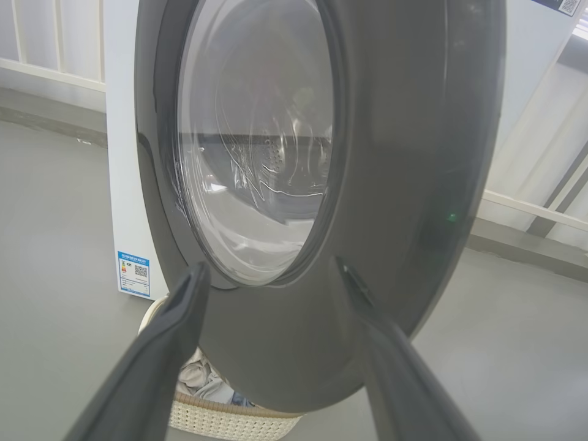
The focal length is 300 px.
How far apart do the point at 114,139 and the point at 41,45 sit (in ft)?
3.920

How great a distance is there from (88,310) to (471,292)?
110.1 centimetres

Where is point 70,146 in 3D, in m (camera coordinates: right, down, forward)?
(-0.931, -0.309, 1.189)

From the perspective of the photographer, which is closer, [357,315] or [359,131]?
[357,315]

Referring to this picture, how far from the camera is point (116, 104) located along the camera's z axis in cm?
43.4

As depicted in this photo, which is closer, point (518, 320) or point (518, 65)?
point (518, 65)

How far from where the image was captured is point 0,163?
3.123 feet

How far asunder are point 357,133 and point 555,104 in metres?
1.450

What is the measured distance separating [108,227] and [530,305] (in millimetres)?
1374

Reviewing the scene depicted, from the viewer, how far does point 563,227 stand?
140.6 centimetres

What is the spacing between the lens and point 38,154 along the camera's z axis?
1.070 m

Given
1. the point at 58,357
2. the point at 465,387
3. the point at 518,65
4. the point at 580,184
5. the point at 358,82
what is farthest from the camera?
the point at 580,184

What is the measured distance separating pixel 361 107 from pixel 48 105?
169.1 centimetres

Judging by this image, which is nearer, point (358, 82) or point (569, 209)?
point (358, 82)

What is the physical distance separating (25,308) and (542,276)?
1.699 metres

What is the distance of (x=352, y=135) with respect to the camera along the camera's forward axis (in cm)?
14.4

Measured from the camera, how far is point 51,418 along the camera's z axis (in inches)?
17.01

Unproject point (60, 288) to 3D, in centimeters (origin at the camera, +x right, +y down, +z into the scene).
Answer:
(-50.5, 14.8, 62.4)

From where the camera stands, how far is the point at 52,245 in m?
0.719

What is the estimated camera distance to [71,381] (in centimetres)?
48.3

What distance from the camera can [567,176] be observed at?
127.7cm

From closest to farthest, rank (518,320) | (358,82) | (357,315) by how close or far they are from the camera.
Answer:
(357,315) < (358,82) < (518,320)

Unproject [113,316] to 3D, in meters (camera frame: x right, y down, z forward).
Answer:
(-0.373, 0.199, 0.605)
